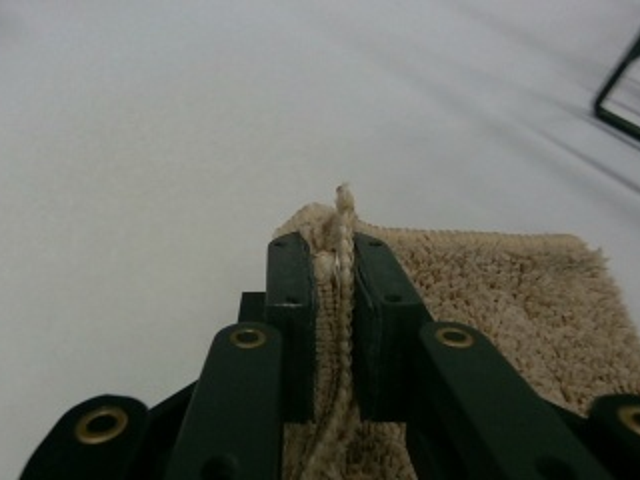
| depth of the beige towel seen at <505, 301> | 13.0 centimeters |
| straight-line distance the surface at <481, 297> to the beige towel seen at <505, 301> | 0.6 centimeters |
| the surface at <343, 375> or the surface at <437, 257> nearer camera | The surface at <343, 375> |
| the surface at <145, 297> depth (from camera) | 15.6 centimeters |
